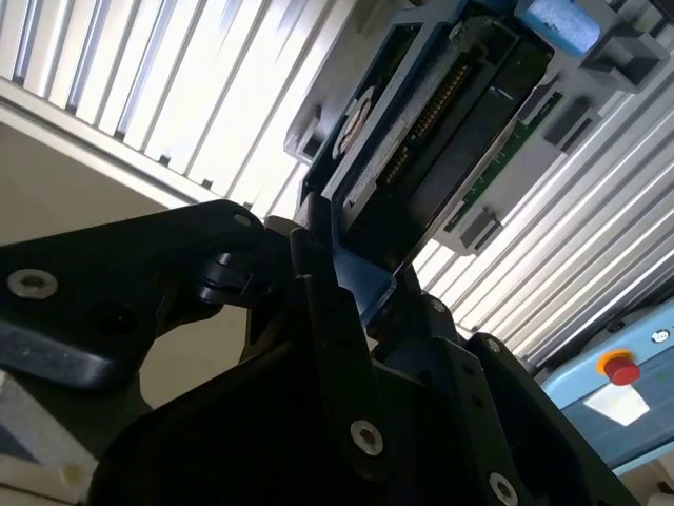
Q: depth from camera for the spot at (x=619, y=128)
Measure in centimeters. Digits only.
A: 35
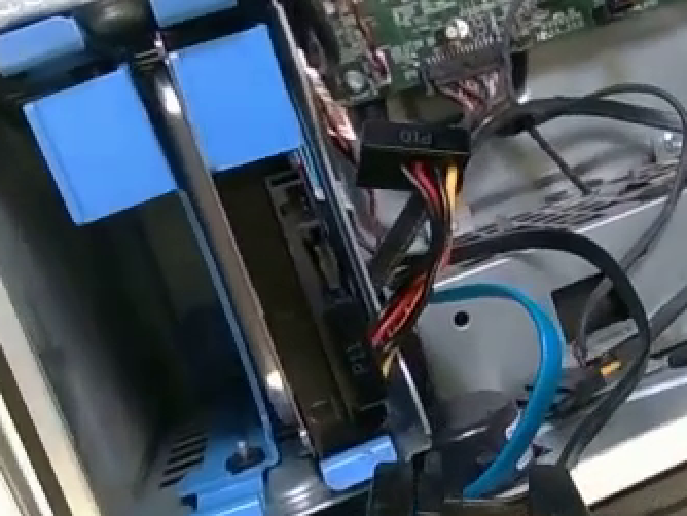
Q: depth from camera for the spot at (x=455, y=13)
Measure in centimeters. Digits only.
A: 32
